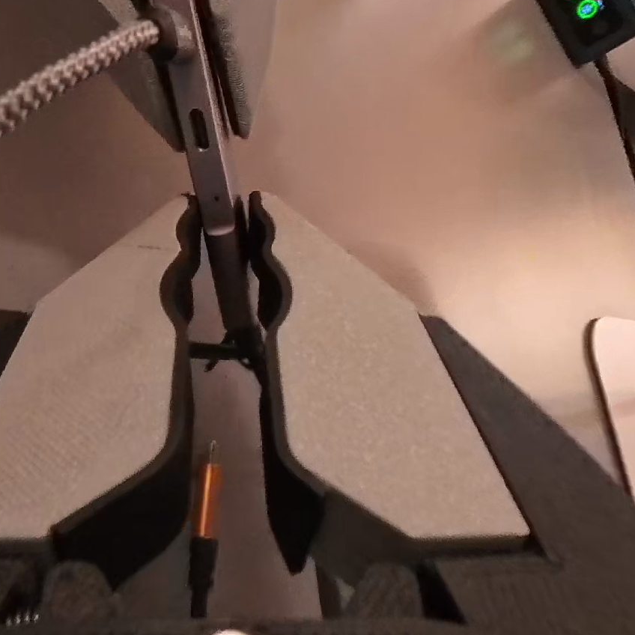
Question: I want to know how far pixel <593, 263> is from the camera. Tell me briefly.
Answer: I'd say 416 mm.

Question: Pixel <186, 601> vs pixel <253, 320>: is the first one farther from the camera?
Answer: yes

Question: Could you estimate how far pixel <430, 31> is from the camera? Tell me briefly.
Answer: Maybe 364 mm.

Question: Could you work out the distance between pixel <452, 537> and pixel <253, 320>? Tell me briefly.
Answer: Roughly 77 mm.

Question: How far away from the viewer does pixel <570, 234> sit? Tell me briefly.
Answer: About 407 mm.

